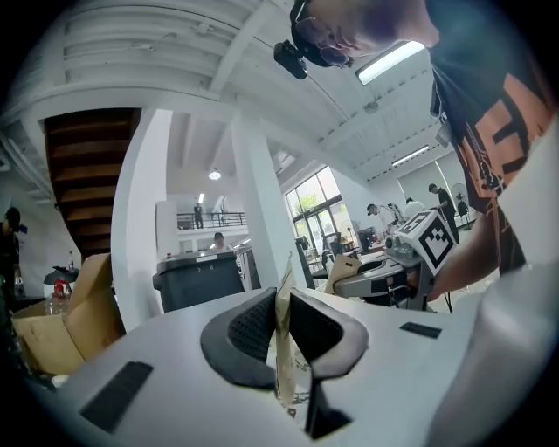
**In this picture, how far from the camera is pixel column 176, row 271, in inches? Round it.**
23 in

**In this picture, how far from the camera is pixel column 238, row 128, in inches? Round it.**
38 in

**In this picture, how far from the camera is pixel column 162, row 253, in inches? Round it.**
45 in

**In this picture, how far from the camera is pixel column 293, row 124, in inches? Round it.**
64 in

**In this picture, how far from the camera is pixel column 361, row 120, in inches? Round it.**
58 in

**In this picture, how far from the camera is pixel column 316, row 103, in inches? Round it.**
53 in

